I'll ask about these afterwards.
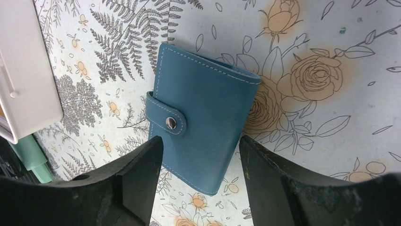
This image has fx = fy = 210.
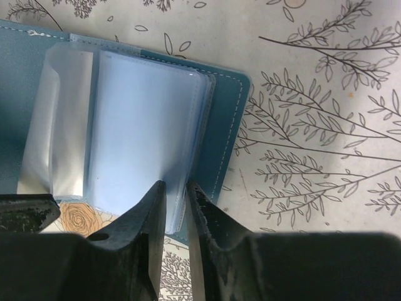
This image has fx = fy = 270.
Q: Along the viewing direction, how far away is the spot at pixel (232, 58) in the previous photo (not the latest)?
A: 13.6 cm.
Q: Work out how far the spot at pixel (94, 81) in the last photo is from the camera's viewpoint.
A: 13.2 cm.
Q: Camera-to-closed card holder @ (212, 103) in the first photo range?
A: 13.2 cm.
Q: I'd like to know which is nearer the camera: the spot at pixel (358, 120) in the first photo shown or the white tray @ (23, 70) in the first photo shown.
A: The spot at pixel (358, 120) in the first photo shown.
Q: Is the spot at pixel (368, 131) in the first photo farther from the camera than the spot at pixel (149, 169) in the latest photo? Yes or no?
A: No.
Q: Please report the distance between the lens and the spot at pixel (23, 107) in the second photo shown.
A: 13.7 cm.
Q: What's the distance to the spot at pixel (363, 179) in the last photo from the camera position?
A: 12.7 cm.
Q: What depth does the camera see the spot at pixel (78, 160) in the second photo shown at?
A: 14.5 cm.
